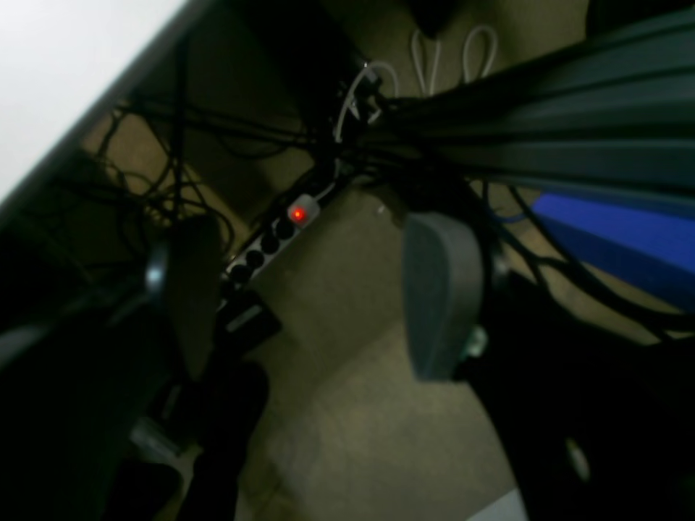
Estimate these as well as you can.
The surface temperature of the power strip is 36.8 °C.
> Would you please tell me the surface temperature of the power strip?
The surface temperature of the power strip is 36.8 °C.
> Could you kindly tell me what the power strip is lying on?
The beige floor
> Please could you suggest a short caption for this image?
Tangled cables on a dimly lit floor
> Estimate how far from the lens the red light located at (x=299, y=214) is.
Around 0.747 m.
> Which is further off, the point at (x=276, y=69) or the point at (x=323, y=496)?
The point at (x=323, y=496).
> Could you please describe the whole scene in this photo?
This is a dim view of a beige floor, seen between two dark gripper fingers. A power strip with a lit red switch lies on the floor among many tangled dark cables. A pale surface fills the upper left corner, and a bright blue object sits on the right near a dark, ridged object.
